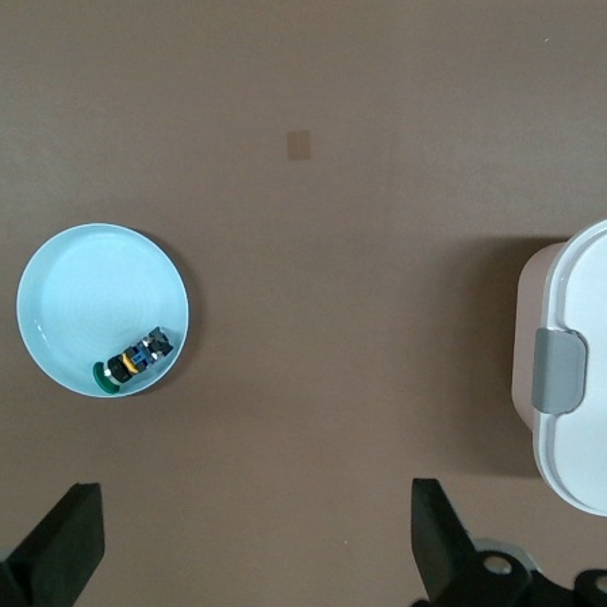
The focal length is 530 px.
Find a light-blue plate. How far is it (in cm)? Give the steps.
Pixel: (98, 285)
Edge pixels: (18, 310), (188, 310)
Size in pixels = 188 - 18 = 170 px
True size ~ 18.3 cm
Depth = focal length * true size / size in pixels = 530 * 18.3 / 170 = 57.1 cm
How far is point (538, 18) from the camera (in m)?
0.506
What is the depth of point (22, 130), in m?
0.546
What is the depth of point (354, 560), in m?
0.577
